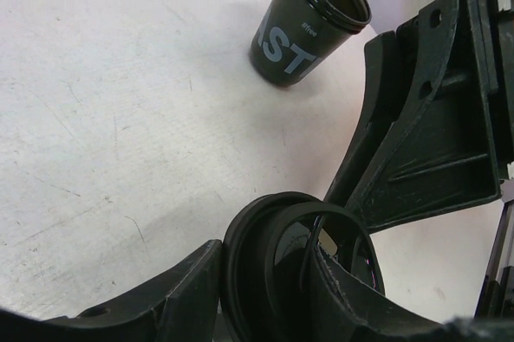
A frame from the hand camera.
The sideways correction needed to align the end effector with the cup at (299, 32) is 2.2 centimetres right.
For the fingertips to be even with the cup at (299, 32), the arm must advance 23.1 centimetres.
